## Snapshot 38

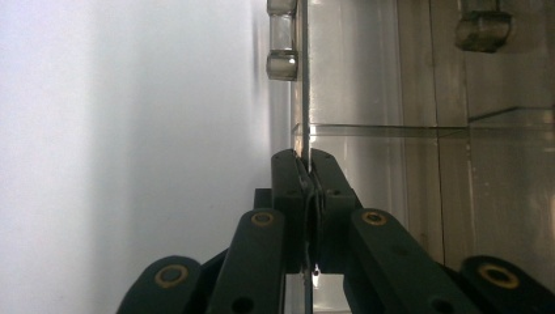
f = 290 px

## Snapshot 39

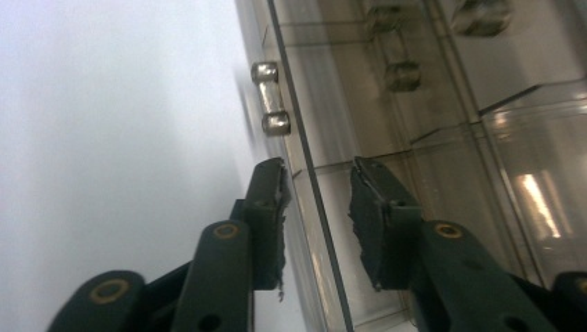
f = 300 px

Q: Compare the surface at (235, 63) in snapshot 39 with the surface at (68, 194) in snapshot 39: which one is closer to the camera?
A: The surface at (68, 194) in snapshot 39
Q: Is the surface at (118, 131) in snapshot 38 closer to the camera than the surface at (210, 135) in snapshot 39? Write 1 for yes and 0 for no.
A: 1
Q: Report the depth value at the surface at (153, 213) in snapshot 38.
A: 4.9 inches
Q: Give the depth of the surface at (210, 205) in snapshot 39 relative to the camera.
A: 5.5 inches
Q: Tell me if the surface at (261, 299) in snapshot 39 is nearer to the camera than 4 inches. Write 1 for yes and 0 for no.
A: 0
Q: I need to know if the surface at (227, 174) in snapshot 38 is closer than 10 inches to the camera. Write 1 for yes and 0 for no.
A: 1
